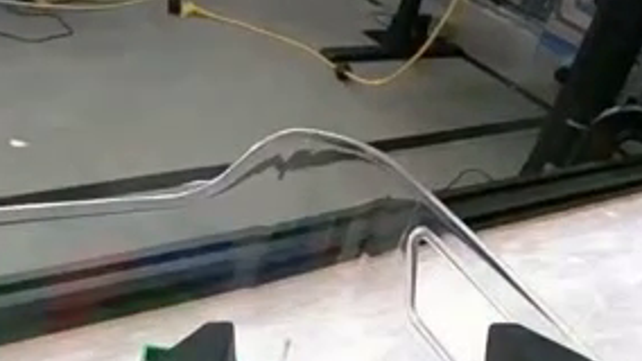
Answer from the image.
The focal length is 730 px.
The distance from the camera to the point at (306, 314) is 13 in.
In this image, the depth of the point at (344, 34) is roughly 121 in.
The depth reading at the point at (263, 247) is 14 in.
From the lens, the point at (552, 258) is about 17 in away.
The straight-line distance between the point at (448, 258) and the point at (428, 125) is 84 in.
